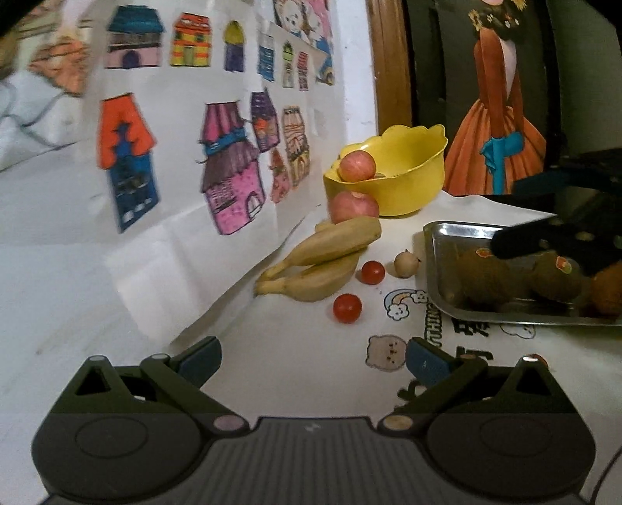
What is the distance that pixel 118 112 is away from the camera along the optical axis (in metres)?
0.119

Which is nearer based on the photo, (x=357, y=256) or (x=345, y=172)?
(x=357, y=256)

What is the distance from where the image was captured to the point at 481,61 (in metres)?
0.647

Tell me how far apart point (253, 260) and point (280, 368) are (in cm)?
10.6

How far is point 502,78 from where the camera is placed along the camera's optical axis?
2.241ft

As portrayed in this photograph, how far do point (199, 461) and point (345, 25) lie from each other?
733mm

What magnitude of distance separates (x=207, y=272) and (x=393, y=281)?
0.628 feet

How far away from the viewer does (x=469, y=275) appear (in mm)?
239

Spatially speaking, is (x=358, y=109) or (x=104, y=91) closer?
(x=104, y=91)

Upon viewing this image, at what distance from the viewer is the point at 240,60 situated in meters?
0.202

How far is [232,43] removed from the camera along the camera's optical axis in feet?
0.609

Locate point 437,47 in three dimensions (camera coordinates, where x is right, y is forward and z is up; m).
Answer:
(0.376, 0.616, 0.683)

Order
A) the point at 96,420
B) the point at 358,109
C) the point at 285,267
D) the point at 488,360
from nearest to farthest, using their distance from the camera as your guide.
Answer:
the point at 96,420
the point at 488,360
the point at 285,267
the point at 358,109

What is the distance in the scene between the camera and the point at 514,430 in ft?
0.155

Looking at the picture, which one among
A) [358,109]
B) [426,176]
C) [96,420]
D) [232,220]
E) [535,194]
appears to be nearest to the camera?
[96,420]

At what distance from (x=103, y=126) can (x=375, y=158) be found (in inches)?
19.91

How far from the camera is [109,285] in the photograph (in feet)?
0.447

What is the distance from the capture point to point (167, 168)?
167mm

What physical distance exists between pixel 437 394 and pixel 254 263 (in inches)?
8.67

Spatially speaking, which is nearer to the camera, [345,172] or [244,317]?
[244,317]

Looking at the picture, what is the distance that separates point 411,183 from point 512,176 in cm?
84.1

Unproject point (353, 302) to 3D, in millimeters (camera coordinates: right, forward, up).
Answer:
(35, 246, -26)

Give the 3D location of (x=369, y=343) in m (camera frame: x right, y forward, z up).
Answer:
(0.045, 0.225, -0.058)
